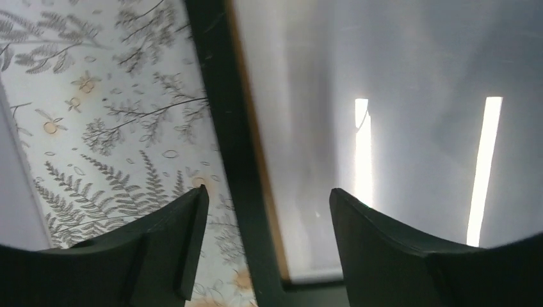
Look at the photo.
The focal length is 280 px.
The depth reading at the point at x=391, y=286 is 72 mm.
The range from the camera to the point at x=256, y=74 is 161 mm.
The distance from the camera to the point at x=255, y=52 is 158 mm.
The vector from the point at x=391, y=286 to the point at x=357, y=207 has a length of 39 mm.
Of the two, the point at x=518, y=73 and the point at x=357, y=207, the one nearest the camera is the point at x=357, y=207.
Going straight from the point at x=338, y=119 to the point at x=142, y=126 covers 124 mm.
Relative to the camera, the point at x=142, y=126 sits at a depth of 177 mm.
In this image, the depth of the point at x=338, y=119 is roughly 166 mm.
